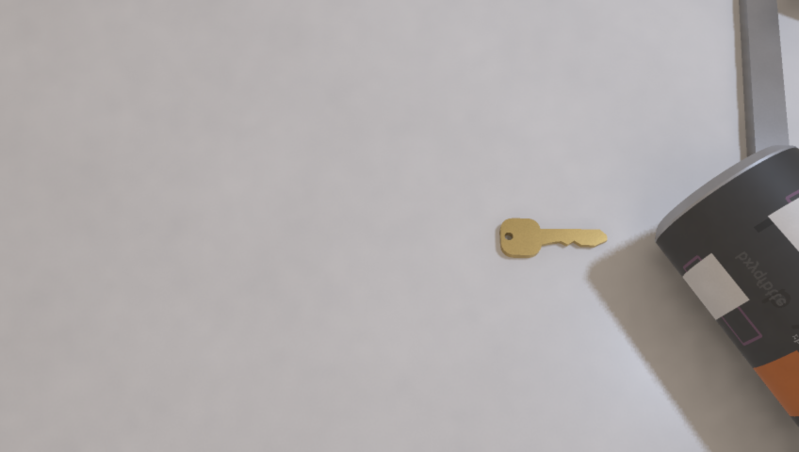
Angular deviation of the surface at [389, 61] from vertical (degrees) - 90 deg
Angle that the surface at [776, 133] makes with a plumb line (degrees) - 90 deg
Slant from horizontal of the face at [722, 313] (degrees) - 85 deg
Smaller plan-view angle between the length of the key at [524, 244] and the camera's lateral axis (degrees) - 1 deg
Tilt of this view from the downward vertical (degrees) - 24 deg
